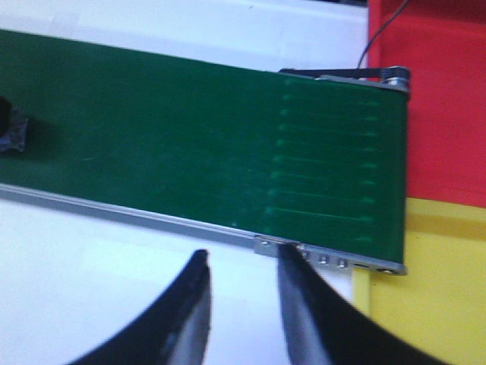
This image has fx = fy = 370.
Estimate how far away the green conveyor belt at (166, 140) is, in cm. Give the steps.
Physical size ≈ 31.3 cm
Edge pixels: (32, 120), (404, 177)
Size in the image = sqrt((404 - 32)^2 + (177 - 120)^2) = 376 px
Distance from the camera = focal length * physical size / size in the image = 370 * 31.3 / 376 = 30.8 cm
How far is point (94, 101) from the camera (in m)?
0.327
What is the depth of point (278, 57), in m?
0.427
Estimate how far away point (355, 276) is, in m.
0.308
